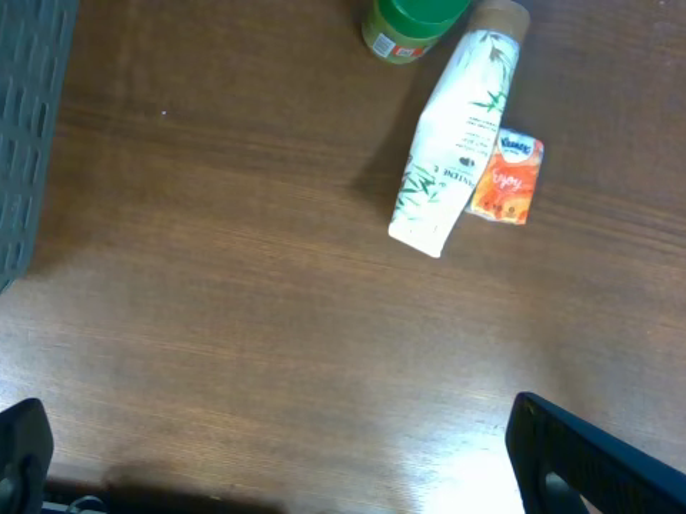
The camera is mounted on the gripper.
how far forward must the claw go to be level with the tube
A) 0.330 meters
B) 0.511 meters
A
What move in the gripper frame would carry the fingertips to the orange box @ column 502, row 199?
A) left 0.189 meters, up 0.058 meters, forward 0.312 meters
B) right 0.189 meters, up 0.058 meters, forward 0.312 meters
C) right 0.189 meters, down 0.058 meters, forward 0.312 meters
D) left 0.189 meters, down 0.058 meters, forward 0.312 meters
C
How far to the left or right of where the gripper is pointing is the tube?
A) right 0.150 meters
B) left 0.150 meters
A
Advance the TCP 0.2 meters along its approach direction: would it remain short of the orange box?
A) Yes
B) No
A
